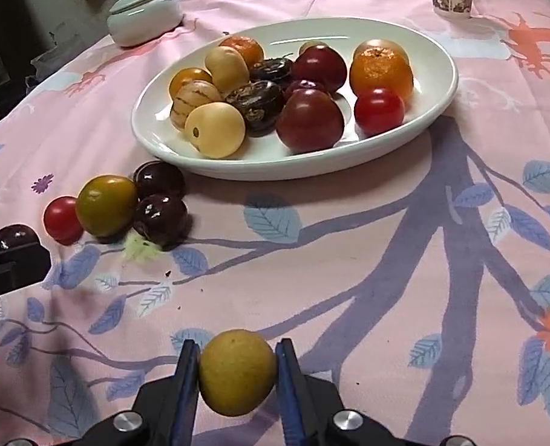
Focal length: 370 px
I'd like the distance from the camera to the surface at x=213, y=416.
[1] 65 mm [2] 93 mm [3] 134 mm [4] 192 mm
[3]
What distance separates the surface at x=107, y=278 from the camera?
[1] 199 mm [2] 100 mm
[1]
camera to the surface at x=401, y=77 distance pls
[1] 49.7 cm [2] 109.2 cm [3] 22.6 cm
[3]
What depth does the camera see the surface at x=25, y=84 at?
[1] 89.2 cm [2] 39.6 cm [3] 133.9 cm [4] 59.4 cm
[3]
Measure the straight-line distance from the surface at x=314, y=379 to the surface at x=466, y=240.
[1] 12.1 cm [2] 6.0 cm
[1]
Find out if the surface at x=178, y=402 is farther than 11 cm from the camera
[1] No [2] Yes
[1]
